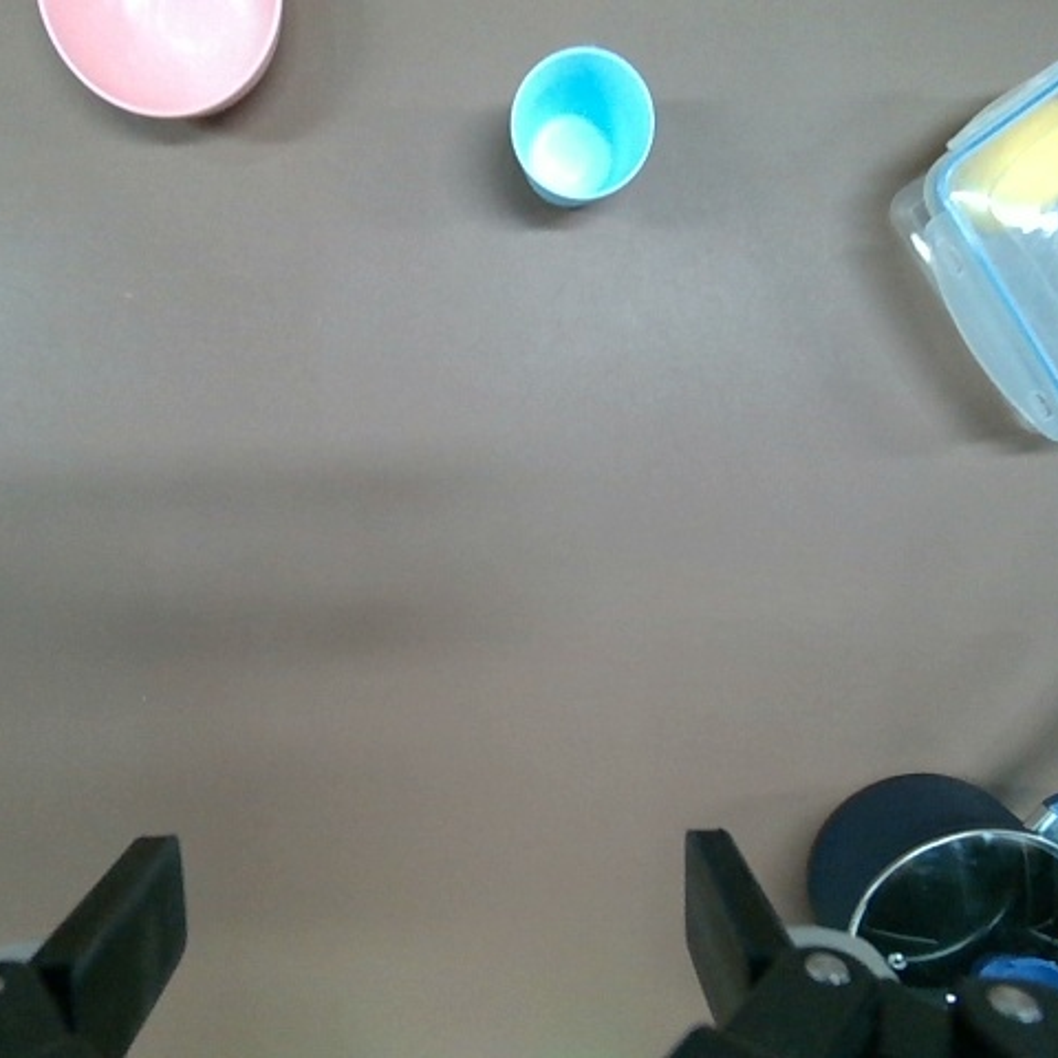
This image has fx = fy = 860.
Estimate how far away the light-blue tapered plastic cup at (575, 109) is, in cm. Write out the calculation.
Physical size ≈ 8.5 cm
Opposite edges: (549, 56), (616, 190)
Size in the image = √((616 - 549)² + (190 - 56)²) = 150 px
Distance from the camera = focal length × physical size / size in the image = 860 × 8.5 / 150 = 48.7 cm
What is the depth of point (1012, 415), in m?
0.56
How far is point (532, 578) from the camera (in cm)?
58.8
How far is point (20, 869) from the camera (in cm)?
63.1
